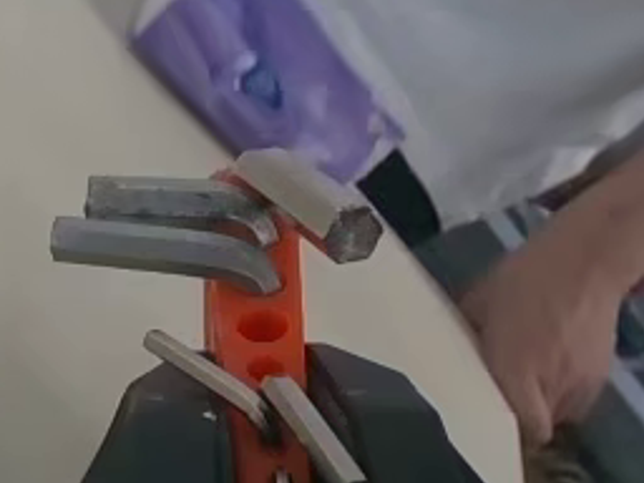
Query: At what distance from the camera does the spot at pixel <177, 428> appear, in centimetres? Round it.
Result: 8 centimetres
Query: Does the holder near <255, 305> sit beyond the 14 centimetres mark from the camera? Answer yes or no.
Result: No
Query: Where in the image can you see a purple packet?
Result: <240, 66>
